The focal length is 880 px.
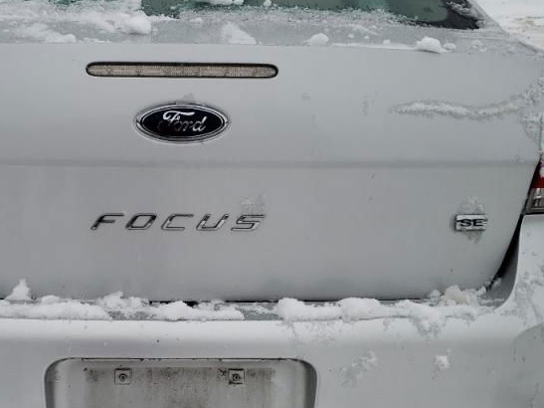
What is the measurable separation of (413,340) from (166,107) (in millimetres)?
635

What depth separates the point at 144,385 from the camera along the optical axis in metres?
1.61

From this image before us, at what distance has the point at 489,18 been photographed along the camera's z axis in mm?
2349

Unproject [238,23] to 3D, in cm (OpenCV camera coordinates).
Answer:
(-7, -38, 186)

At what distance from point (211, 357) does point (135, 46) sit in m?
0.61

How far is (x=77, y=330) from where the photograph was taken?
157 cm

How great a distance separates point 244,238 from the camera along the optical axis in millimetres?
1681

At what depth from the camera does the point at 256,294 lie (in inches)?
67.1

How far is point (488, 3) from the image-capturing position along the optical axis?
28855mm

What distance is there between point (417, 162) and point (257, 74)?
0.35 metres

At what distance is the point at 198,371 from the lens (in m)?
1.63

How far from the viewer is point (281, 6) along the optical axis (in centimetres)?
209

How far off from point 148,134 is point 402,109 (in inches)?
19.3

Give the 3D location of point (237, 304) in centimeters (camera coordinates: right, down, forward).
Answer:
(-7, 19, 169)

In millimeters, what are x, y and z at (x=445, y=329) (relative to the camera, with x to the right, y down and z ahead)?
(322, 238, 1720)

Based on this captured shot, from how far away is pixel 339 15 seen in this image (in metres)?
2.05
